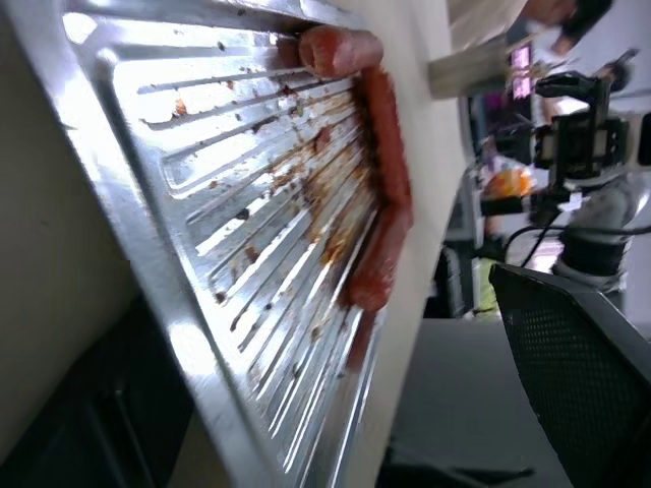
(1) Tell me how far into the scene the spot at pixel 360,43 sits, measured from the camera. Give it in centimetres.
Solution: It's 15.2 centimetres away.
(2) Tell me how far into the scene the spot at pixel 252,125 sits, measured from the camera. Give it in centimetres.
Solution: It's 11.1 centimetres away.
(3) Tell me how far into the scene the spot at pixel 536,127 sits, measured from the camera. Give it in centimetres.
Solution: It's 36.2 centimetres away.
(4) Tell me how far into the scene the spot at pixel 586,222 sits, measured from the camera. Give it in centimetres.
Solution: It's 42.8 centimetres away.
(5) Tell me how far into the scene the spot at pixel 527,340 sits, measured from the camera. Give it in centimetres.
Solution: It's 8.2 centimetres away.
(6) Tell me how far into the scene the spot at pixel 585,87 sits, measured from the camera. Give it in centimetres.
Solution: It's 32.1 centimetres away.
